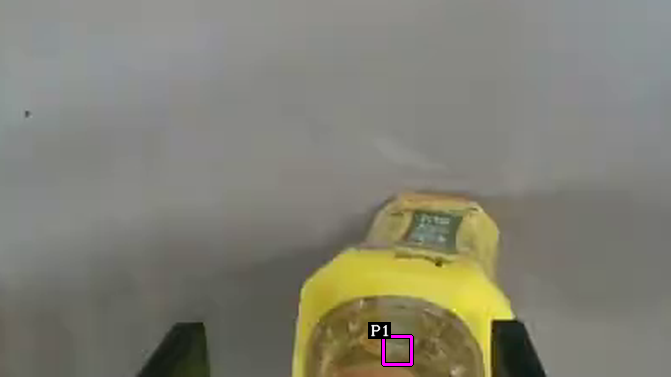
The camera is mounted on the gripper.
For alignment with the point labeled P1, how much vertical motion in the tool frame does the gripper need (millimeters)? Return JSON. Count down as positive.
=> {"down_mm": 3}
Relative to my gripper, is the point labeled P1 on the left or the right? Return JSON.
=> {"result": "right"}
